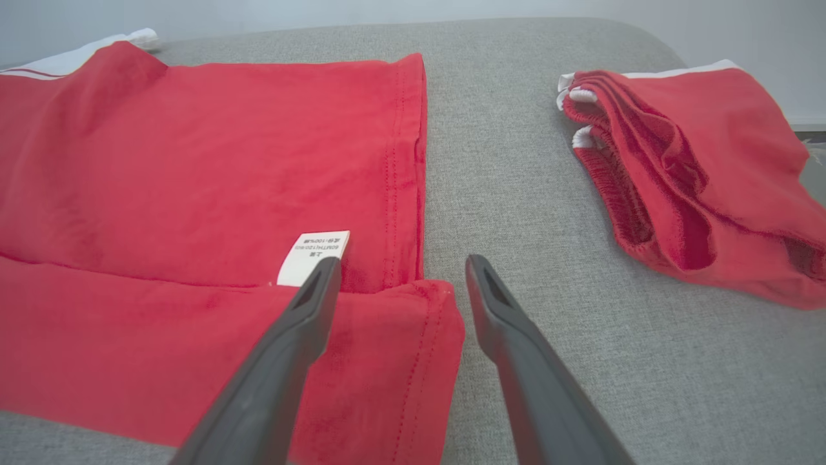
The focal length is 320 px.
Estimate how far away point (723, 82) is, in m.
0.196
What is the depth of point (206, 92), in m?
0.229
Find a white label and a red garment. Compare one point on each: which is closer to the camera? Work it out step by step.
White label: at (317, 246), depth: about 15.7 cm
Red garment: at (695, 157), depth: about 13.2 cm
Compare the depths: 13.2 < 15.7
Answer: red garment
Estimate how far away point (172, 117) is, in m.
0.215
